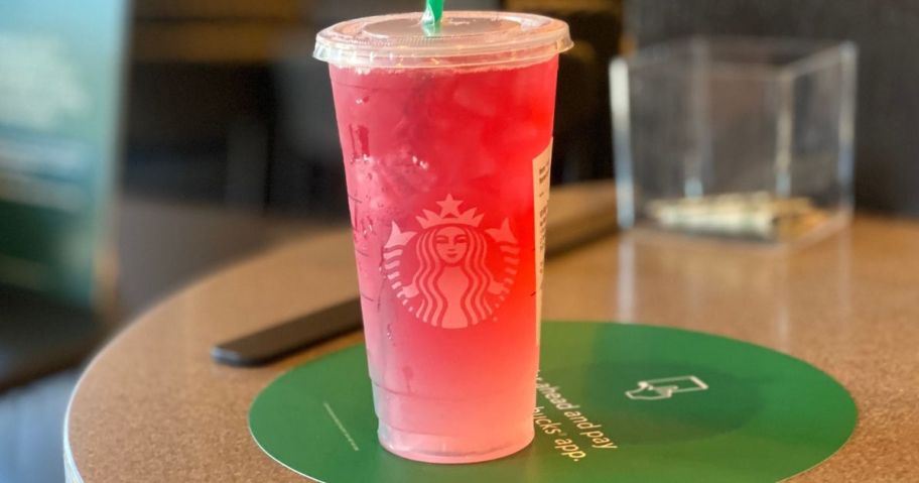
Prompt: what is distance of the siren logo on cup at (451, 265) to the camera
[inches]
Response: It's about 29.4 in away.

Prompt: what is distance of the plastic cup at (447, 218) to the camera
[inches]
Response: It's about 29.2 in away.

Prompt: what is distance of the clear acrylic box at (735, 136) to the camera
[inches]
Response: It's about 47.2 in away.

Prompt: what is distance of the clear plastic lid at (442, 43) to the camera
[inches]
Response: It's about 28.7 in away.

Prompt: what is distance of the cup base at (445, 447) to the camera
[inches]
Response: It's about 30.8 in away.

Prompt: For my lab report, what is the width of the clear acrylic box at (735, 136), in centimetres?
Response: I'd put it at 15.1 cm.

